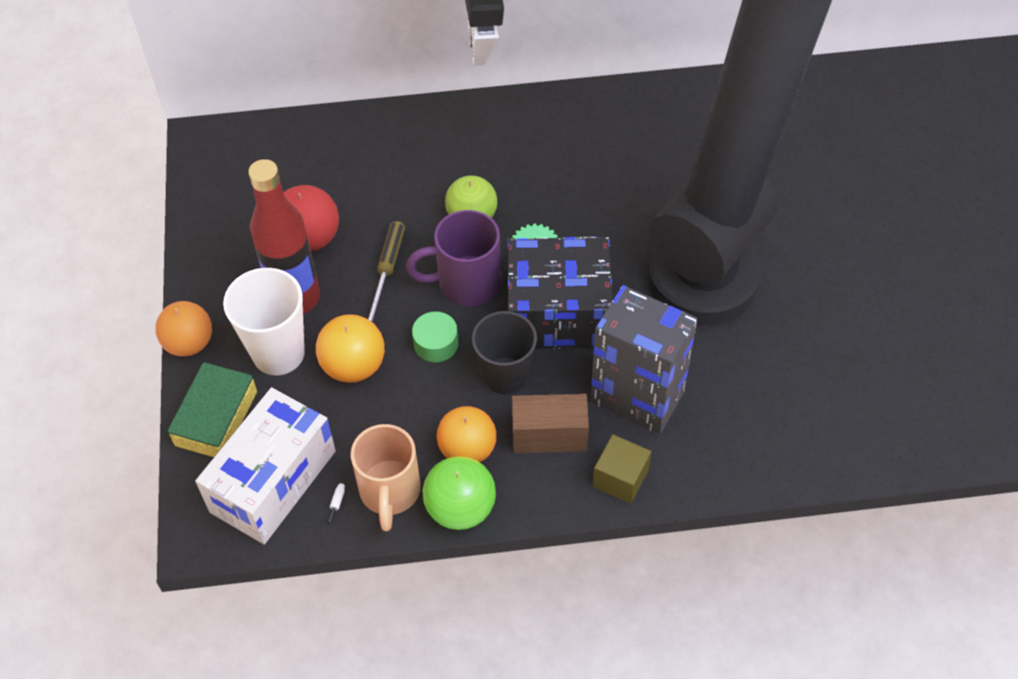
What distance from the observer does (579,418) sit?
58.09 inches

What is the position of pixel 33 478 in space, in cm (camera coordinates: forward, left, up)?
(244.9, 85.7, -25.0)

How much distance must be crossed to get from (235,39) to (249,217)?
23.6cm

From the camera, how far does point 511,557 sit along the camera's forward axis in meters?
2.351

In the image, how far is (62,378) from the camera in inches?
100.91

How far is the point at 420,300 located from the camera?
1629mm

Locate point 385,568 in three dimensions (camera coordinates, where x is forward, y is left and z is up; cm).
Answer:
(234.3, 21.3, -39.5)

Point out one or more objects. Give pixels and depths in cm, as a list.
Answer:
- box [266, 465]: 142.4 cm
- sponge [212, 409]: 151.0 cm

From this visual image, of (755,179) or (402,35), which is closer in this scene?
(755,179)

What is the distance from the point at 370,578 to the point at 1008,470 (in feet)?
3.877

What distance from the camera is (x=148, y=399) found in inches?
99.83

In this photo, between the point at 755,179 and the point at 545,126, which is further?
the point at 545,126

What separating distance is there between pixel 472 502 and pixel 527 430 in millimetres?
109

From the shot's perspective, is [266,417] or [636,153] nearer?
[266,417]

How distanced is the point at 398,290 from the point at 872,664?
1.116 meters

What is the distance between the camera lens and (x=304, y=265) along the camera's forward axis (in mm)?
1555

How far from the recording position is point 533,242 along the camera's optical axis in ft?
5.165

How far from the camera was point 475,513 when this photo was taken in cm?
142.0
